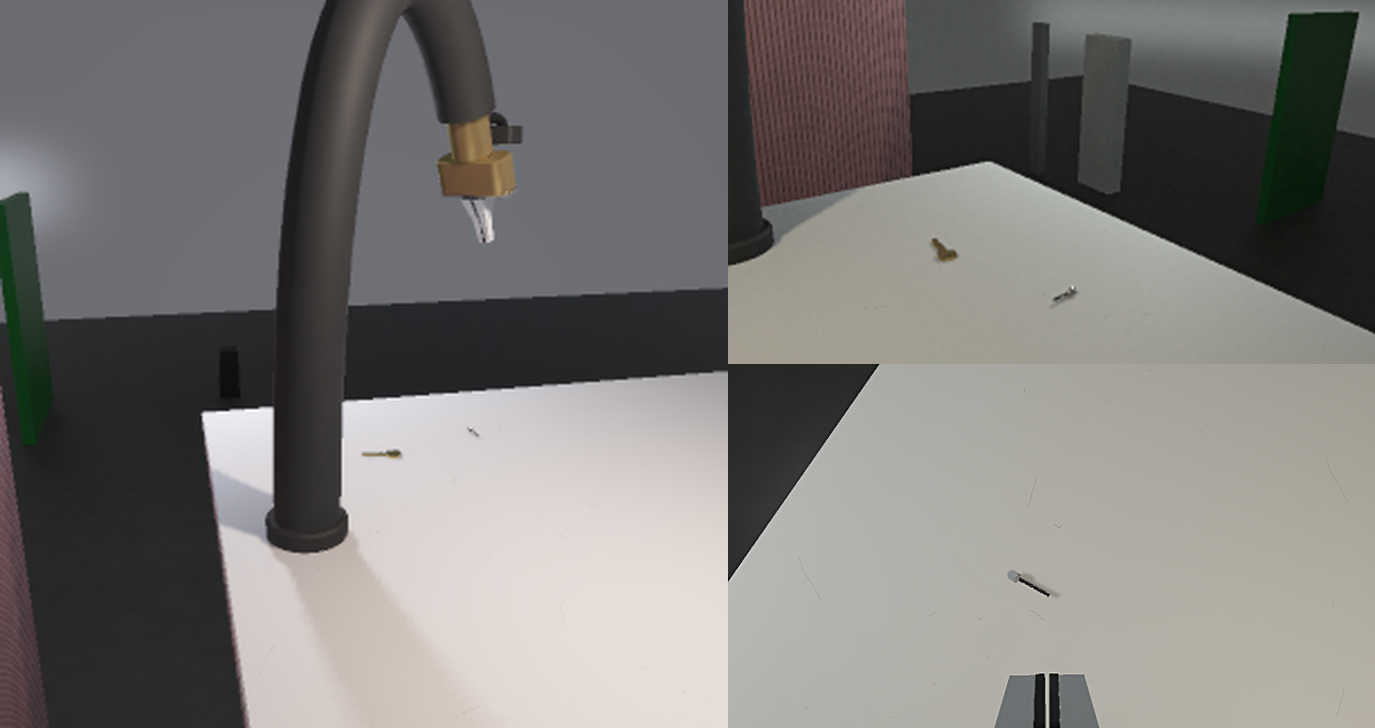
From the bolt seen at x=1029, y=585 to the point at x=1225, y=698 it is 16.5 centimetres.
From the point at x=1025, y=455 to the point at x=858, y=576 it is 14.7 centimetres.
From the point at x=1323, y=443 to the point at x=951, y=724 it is 33.7 centimetres.
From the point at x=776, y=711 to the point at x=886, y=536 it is 14.6 centimetres.
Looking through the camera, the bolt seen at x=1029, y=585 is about 39.8 centimetres away.
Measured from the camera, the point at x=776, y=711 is 39.6 centimetres away.
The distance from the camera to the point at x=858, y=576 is 39.8 centimetres.
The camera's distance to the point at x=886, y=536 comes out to 39.8 centimetres.
